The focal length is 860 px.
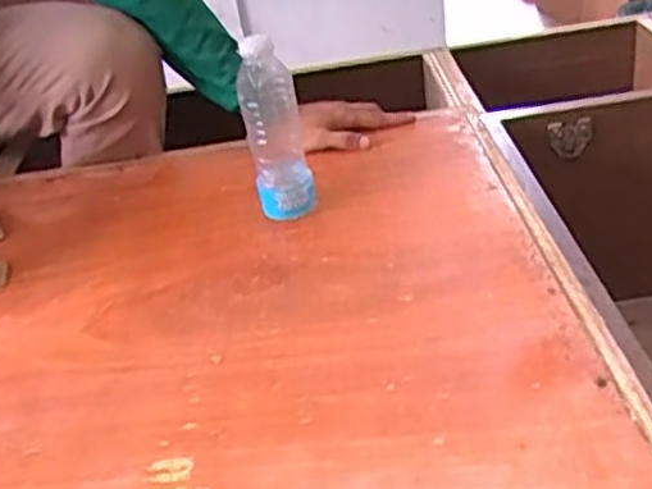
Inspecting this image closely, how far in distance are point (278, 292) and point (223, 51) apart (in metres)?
0.33

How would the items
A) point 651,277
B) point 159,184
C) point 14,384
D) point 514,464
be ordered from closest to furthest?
point 514,464 < point 14,384 < point 159,184 < point 651,277

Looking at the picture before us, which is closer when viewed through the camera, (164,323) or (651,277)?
(164,323)

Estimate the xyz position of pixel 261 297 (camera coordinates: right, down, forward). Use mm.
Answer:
(-55, 46, 743)

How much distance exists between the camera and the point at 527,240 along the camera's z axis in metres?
0.76

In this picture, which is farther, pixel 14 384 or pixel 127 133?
pixel 127 133

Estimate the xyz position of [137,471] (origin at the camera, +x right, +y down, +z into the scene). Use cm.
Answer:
(-12.9, 15.6, 59.0)

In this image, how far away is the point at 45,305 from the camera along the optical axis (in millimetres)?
790

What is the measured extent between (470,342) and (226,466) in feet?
0.69

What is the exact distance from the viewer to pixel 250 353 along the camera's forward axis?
0.68 m

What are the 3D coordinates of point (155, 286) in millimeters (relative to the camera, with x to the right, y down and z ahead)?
(-153, 37, 772)

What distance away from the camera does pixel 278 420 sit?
61.3 cm

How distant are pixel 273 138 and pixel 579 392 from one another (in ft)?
1.24

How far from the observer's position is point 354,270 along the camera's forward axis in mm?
764

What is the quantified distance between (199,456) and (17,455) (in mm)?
137

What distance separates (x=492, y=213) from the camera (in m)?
0.81

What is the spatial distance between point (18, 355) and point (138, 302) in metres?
0.11

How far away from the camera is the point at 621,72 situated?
1.24 meters

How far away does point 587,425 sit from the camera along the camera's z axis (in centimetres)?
56.8

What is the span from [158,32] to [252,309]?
354mm

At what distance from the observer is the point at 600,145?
1038 mm

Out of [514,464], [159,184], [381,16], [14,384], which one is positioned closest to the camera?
[514,464]

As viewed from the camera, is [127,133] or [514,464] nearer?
[514,464]
